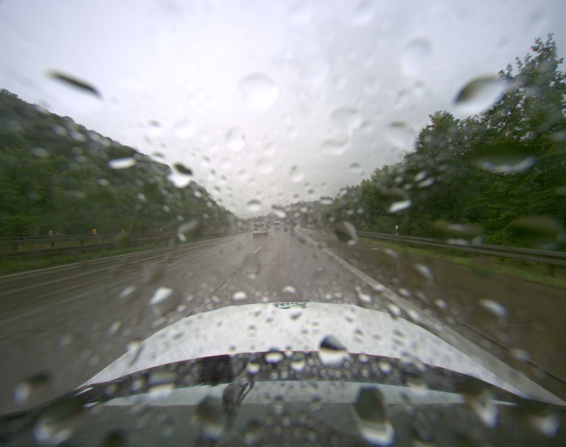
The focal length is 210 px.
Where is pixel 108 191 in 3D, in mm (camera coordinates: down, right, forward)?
(-6336, -37935, 44982)

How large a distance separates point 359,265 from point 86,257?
43.8 feet

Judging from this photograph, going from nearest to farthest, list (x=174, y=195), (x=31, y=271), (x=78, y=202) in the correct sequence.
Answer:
(x=31, y=271) < (x=78, y=202) < (x=174, y=195)

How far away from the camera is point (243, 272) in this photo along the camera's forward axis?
23.9ft

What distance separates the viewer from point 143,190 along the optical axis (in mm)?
58390

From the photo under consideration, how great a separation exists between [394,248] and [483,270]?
5.33 metres

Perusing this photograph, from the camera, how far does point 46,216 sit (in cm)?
3346

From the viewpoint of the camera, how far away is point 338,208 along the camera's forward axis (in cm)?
4844

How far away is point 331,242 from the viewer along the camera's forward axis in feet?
118

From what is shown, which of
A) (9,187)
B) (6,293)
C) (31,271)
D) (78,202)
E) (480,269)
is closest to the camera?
(480,269)

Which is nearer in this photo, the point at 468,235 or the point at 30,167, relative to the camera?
the point at 468,235

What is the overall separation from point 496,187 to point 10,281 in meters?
21.5

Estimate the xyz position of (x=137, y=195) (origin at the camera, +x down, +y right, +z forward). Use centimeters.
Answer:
(-731, -4172, 5918)

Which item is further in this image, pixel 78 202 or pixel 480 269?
pixel 78 202

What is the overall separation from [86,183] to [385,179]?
176 ft

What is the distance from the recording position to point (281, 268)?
297 inches

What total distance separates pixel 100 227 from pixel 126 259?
115 ft

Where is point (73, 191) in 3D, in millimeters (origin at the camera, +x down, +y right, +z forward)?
(-6668, -47037, 46570)

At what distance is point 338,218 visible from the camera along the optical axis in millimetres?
45741

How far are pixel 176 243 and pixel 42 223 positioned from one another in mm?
25590

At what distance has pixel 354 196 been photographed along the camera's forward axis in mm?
32527

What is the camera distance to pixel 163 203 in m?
61.5

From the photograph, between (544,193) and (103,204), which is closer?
(544,193)
